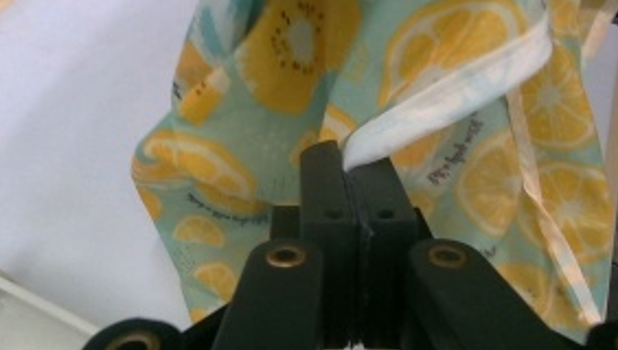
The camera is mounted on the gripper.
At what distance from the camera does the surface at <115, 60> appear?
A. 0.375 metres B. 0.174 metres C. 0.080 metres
A
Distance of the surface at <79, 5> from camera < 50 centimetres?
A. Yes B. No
A
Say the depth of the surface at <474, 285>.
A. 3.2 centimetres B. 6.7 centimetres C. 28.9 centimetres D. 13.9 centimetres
B
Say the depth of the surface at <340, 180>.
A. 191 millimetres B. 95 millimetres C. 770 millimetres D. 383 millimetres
B
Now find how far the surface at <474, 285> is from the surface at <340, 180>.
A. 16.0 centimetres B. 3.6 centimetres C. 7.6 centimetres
B
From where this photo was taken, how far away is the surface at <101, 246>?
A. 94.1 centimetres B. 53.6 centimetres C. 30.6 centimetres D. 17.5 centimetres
C
